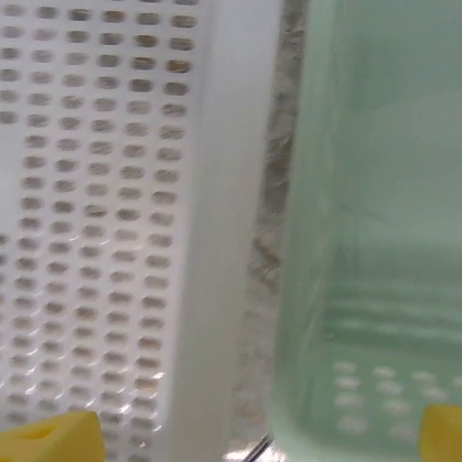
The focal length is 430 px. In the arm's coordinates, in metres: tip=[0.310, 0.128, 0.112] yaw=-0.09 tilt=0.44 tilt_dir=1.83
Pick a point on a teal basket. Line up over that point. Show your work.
Teal basket: pixel (447, 258)
Where the gripper would land: (296, 336)
Error right in the picture ≈ 0.064 m
Error up in the picture ≈ 0.034 m
Picture right, in the arm's axes = (cos(yaw), sin(yaw)) = (cos(-0.09), sin(-0.09)) = (0.996, -0.090)
Picture up, in the arm's axes = (-sin(yaw), cos(yaw)) = (0.090, 0.996)
Move = error right × picture right + error up × picture up = 0.064 × (0.996, -0.090) + 0.034 × (0.090, 0.996) = (0.067, 0.028) m
New position = tip + move = (0.310, 0.128) + (0.067, 0.028) = (0.377, 0.156) m
Length of the move = √(0.067² + 0.028²) = 0.073 m
Already lined up (within 0.02 m)? 0.073 ≥ 0.02, so no
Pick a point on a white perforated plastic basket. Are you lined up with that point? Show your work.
White perforated plastic basket: pixel (84, 137)
Where the gripper would land: (296, 336)
Error right in the picture ≈ -0.093 m
Error up in the picture ≈ 0.092 m
Picture right, in the arm's axes = (cos(yaw), sin(yaw)) = (cos(-0.09), sin(-0.09)) = (0.996, -0.090)
Picture up, in the arm's axes = (-sin(yaw), cos(yaw)) = (0.090, 0.996)
Move = error right × picture right + error up × picture up = -0.093 × (0.996, -0.090) + 0.092 × (0.090, 0.996) = (-0.084, 0.100) m
New position = tip + move = (0.310, 0.128) + (-0.084, 0.100) = (0.226, 0.228) m
Length of the move = √((-0.084)² + 0.100²) = 0.131 m
Lined up (within 0.02 m)? 0.131 ≥ 0.02, so no
